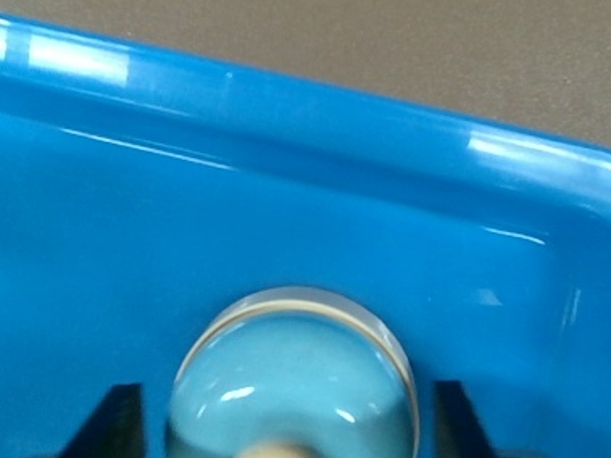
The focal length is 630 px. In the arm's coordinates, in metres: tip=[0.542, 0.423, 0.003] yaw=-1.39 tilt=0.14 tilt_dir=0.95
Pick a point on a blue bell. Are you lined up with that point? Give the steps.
Blue bell: at (290, 408)
Where the gripper would land: (286, 403)
Gap right in the picture ≈ 0.006 m
Gap up in the picture ≈ 0.011 m
Picture right, in the arm's axes = (cos(yaw), sin(yaw)) = (cos(-1.39), sin(-1.39)) = (0.180, -0.984)
Picture up, in the arm's axes = (-sin(yaw), cos(yaw)) = (0.984, 0.180)
Move = gap right * picture right + gap up * picture up = 0.006 * (0.180, -0.984) + 0.011 * (0.984, 0.180) = (0.012, -0.004) m
Target = tip + move = (0.542, 0.423) + (0.012, -0.004) = (0.554, 0.419) m
Length of the move = sqrt(0.012^2 + (-0.004)^2) = 0.013 m
Lined up (within 0.02 m)? 0.013 < 0.02, so yes
